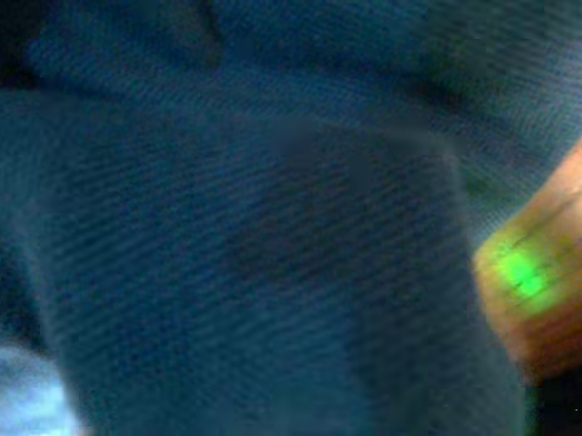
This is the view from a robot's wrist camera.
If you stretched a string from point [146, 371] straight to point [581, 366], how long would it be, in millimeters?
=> 130
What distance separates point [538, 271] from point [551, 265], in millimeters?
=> 3
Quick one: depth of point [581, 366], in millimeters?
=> 119
